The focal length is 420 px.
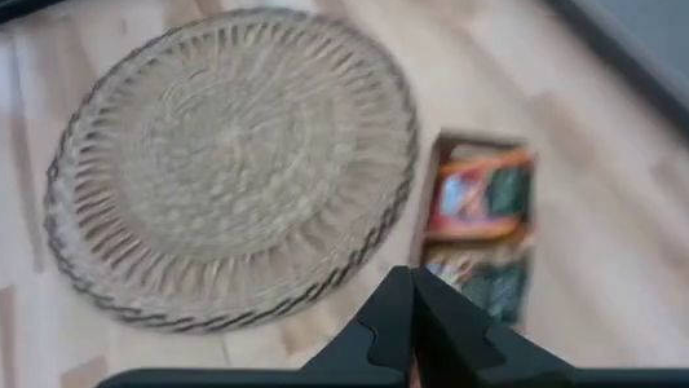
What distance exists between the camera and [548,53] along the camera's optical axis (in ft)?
1.464

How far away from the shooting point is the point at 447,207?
1.051 feet

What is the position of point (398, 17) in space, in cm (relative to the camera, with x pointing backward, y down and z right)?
(-49.6, -20.6, 6.4)

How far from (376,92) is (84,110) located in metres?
0.318

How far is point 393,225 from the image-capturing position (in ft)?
1.233

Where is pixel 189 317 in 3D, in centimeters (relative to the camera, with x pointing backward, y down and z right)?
(-36.0, 10.5, -13.1)

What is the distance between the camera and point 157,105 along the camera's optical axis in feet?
1.537

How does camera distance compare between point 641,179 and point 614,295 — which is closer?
point 614,295

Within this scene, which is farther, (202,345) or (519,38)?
(519,38)

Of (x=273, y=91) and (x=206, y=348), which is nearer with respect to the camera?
(x=206, y=348)

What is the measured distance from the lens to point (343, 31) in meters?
0.491

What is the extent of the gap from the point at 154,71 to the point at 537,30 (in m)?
0.433

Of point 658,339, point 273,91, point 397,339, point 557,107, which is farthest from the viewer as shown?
point 273,91

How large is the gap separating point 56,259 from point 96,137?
133 mm

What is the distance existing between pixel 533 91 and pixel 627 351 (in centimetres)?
25.8

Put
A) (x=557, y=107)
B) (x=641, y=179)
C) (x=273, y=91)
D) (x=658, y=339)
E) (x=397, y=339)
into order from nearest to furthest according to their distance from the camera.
1. (x=397, y=339)
2. (x=658, y=339)
3. (x=641, y=179)
4. (x=557, y=107)
5. (x=273, y=91)

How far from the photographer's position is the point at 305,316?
349mm

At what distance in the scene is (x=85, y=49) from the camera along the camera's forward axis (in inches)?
20.94

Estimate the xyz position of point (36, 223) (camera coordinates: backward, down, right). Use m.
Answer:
(-0.423, 0.029, -0.297)

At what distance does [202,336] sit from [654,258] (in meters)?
0.384

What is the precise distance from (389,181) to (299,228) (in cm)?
9.5

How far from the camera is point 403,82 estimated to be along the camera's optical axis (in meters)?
0.450

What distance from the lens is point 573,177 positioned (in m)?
0.377
